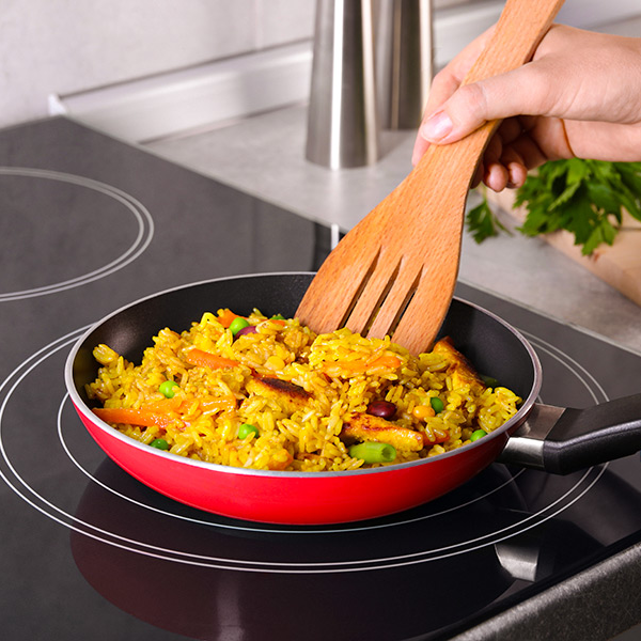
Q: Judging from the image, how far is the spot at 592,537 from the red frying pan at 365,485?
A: I get 11.2 centimeters.
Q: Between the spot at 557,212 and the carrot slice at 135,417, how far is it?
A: Roughly 38.4 centimeters in a straight line.
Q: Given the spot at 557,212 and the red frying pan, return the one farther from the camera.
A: Farther: the spot at 557,212
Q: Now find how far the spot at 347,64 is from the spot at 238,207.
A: Just about 15.6 centimeters.
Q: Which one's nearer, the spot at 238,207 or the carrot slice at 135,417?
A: Closer: the carrot slice at 135,417
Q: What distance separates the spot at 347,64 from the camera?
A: 119.6 centimeters, roughly.
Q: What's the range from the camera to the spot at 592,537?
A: It's roughly 77.1 centimeters from the lens.
